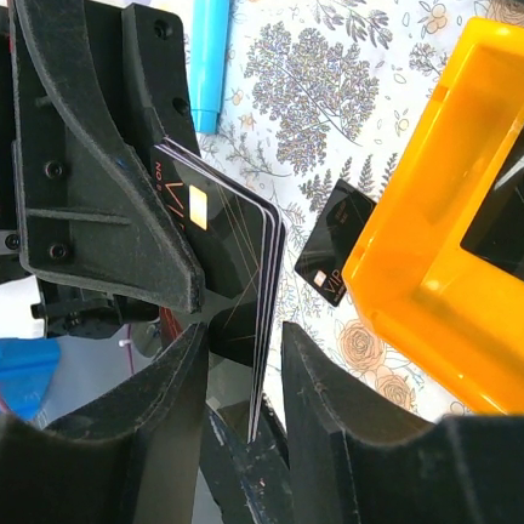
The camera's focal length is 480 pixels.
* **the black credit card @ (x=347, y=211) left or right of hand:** right
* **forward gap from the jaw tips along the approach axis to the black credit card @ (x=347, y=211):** 18.6 cm
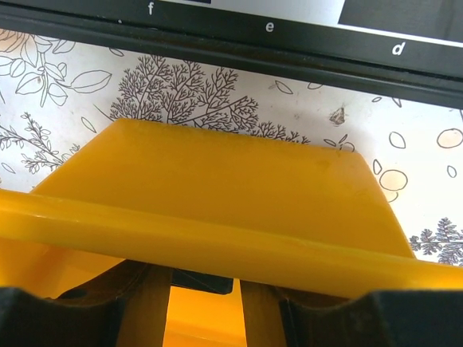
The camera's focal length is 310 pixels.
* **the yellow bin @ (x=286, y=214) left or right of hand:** right
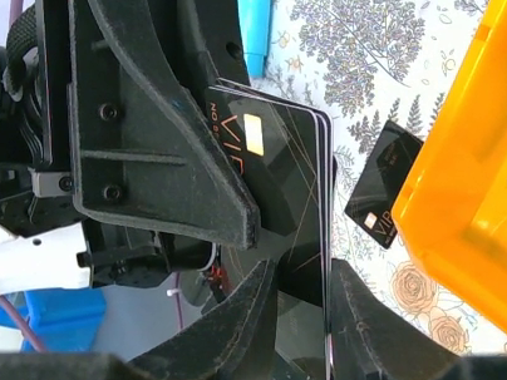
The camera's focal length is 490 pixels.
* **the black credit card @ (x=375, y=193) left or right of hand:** right
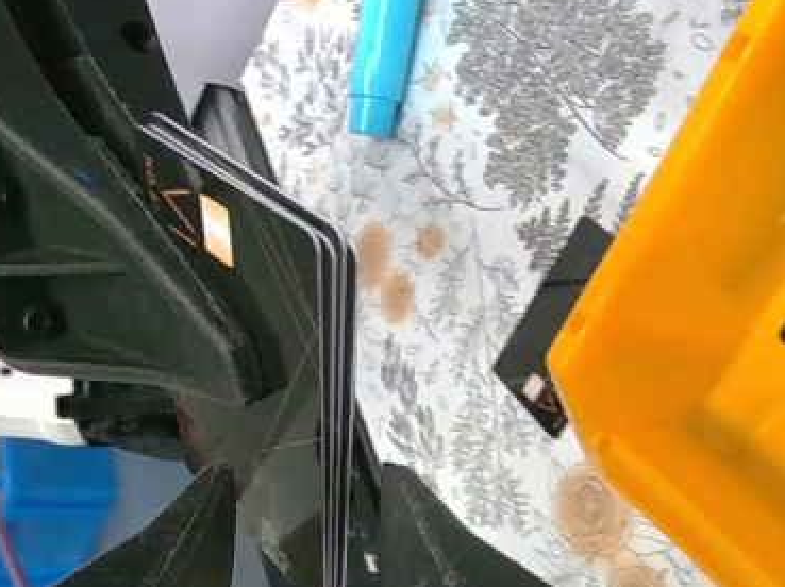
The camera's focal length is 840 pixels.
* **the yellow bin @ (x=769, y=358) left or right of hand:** right
